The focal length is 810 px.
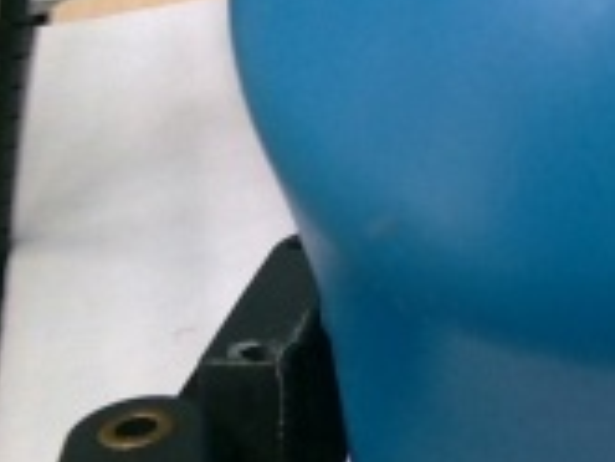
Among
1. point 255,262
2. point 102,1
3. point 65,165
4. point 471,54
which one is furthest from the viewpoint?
point 102,1

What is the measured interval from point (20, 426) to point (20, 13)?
0.139 m

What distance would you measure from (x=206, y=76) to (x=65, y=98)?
0.069 metres

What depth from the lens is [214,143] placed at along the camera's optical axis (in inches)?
15.19

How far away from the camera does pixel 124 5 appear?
1.745 ft

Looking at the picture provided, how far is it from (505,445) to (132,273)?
276 millimetres

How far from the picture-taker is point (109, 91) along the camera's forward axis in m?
0.433

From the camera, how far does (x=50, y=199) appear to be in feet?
1.204

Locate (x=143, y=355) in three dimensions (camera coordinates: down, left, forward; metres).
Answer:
(0.042, 0.053, 0.289)

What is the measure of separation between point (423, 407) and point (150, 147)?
34.1 cm

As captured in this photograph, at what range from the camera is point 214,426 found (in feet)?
0.251

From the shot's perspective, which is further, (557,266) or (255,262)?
(255,262)

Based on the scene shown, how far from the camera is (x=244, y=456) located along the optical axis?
0.252 feet

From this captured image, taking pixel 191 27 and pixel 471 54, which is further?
pixel 191 27

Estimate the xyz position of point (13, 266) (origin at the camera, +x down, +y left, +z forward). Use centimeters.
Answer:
(1.4, 10.9, 33.5)

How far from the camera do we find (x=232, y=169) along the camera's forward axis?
36.7 centimetres

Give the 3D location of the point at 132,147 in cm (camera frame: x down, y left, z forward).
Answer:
(-3.8, 7.7, 39.0)

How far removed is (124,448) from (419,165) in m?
0.039

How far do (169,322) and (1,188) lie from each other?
0.086 metres

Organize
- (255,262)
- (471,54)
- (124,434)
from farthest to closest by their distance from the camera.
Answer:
1. (255,262)
2. (124,434)
3. (471,54)

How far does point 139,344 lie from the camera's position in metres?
0.293

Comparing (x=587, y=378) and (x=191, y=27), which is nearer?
(x=587, y=378)

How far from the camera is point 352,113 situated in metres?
0.050
